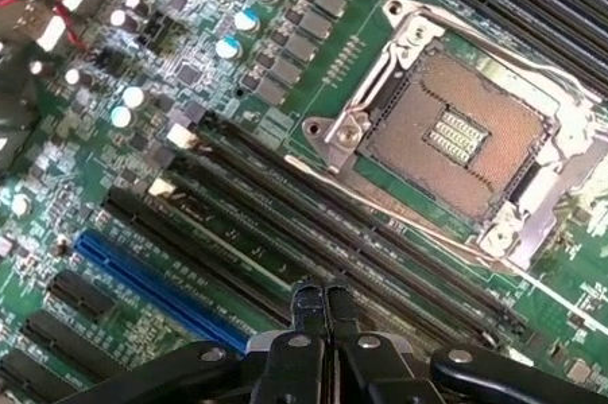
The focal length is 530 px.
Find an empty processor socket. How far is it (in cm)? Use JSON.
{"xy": [452, 131], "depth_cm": 20.4}
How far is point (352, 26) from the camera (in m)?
0.206
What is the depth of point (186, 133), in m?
0.193
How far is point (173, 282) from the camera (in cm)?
21.5
